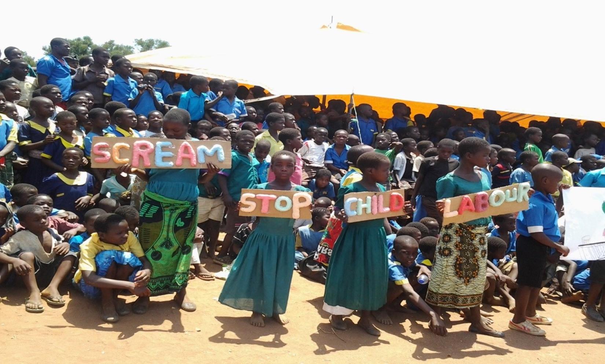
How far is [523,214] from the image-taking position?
5.21m

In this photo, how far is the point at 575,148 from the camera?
11750 millimetres

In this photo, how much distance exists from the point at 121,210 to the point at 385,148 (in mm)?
4588

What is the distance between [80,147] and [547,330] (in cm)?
546

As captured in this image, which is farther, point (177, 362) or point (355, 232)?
point (355, 232)

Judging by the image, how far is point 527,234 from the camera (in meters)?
5.24

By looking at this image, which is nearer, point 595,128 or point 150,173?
point 150,173

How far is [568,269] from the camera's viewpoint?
22.1ft

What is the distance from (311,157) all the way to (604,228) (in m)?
4.40

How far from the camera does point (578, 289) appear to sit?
659 cm

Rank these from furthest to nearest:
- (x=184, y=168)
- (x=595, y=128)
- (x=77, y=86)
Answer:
(x=595, y=128), (x=77, y=86), (x=184, y=168)

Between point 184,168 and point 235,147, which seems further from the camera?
point 235,147

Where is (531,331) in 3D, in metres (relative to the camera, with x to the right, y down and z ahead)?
(2.22, 1.45, 5.37)

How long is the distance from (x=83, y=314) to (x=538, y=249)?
164 inches

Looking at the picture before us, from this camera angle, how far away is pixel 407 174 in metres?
9.03

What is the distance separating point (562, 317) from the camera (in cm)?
607

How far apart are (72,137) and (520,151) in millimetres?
8744

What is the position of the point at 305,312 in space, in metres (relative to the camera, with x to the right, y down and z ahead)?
(0.03, 1.29, 5.49)

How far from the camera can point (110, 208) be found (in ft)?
18.4

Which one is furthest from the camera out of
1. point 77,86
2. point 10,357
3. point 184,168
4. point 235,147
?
point 77,86

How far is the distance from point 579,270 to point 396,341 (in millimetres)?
3132

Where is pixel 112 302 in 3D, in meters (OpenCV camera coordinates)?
(-1.65, 1.04, 4.80)

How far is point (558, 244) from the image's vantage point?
5148 mm
